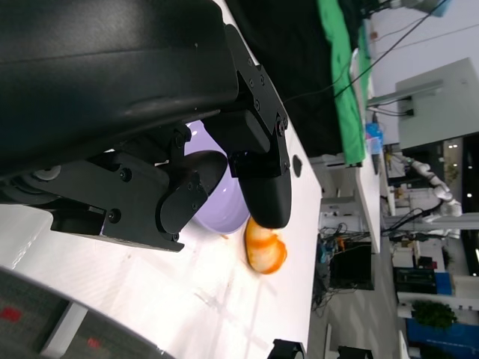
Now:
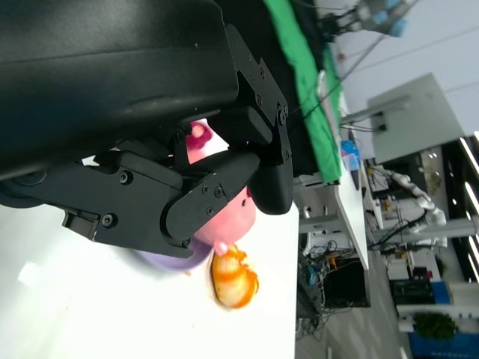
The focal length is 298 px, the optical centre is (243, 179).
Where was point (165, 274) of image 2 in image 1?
[206, 236]
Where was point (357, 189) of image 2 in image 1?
[376, 173]
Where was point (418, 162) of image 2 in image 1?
[439, 152]
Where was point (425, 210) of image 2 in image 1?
[441, 200]
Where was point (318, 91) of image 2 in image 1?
[350, 70]
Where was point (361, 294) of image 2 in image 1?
[367, 277]
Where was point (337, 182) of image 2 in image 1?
[360, 165]
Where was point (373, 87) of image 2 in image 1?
[403, 70]
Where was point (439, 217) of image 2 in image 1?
[455, 208]
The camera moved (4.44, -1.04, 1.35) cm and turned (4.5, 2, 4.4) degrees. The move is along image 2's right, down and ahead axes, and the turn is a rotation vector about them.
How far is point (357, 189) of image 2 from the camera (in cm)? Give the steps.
In image 1: (376, 173)
Lens distortion: small
Without the rotation = (376, 173) rotated by (-4.5, -2, -4.4) degrees = (364, 187)
Parallax in x = 364 − 357 = 7 px, too small to triangulate
Depth ≈ 169.9 cm
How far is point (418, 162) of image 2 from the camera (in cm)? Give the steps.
In image 1: (439, 152)
Lens distortion: small
Without the rotation = (439, 152) rotated by (-4.5, -2, -4.4) degrees = (422, 162)
Parallax in x = 422 − 418 = 4 px, too small to triangulate
Depth ≈ 281.8 cm
